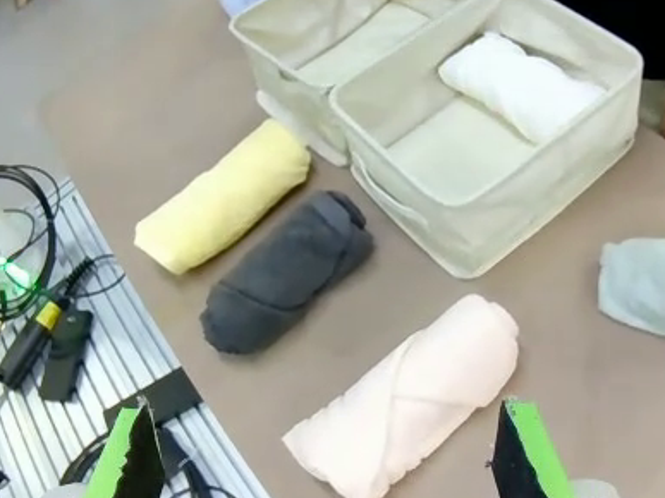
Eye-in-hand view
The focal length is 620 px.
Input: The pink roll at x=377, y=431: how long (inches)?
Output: 8.7 inches.
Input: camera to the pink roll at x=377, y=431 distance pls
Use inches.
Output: 19.9 inches.
